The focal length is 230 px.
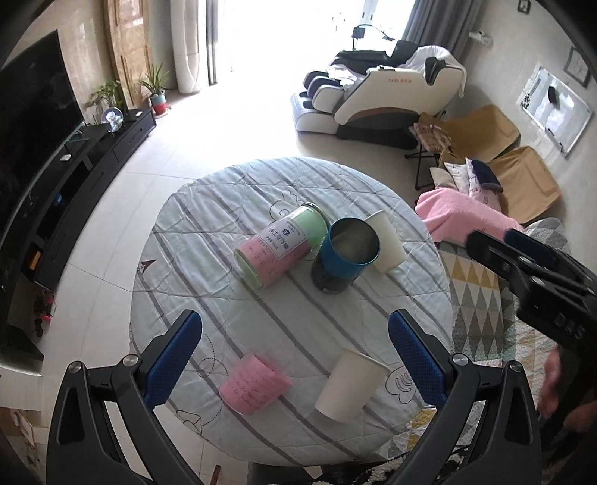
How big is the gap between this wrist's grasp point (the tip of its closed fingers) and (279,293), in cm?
19.7

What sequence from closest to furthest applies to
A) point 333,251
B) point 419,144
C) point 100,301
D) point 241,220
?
point 333,251
point 241,220
point 100,301
point 419,144

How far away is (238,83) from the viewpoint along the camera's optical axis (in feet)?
6.851

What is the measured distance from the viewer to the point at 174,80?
183.0cm

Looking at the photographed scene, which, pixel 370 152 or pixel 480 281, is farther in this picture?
pixel 370 152

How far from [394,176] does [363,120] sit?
488mm

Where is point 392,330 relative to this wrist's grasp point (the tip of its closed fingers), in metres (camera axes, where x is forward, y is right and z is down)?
(-0.027, 0.051, 0.008)

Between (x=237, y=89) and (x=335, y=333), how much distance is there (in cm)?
255.6

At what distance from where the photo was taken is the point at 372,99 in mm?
1304

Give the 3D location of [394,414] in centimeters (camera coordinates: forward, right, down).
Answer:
(24.6, 14.8, 24.7)

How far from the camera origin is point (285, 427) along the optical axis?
9.09 inches

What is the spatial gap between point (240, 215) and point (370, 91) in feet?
4.734

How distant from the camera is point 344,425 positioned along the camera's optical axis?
23.7 centimetres

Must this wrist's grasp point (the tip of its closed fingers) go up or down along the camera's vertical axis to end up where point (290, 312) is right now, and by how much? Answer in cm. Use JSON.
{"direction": "down", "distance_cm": 5.8}

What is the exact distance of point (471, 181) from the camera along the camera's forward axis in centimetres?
96.0

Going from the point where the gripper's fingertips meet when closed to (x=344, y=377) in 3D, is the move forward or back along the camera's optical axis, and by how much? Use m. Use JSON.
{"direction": "forward", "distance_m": 0.098}

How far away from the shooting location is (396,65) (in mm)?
1442

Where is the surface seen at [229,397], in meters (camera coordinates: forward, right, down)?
(0.208, -0.071, 0.168)

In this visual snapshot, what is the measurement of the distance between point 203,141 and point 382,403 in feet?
5.863

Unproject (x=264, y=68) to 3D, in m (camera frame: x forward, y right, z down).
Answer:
(2.417, -0.385, -2.388)

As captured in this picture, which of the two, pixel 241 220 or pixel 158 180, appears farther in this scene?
pixel 158 180

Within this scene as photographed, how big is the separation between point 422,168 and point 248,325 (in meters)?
1.857

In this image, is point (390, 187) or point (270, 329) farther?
point (390, 187)

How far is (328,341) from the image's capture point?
29.7cm

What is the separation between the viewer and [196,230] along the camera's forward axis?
353mm

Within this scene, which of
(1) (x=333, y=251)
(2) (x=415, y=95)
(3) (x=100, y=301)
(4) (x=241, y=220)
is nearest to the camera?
(1) (x=333, y=251)

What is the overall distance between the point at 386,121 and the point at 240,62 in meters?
2.387
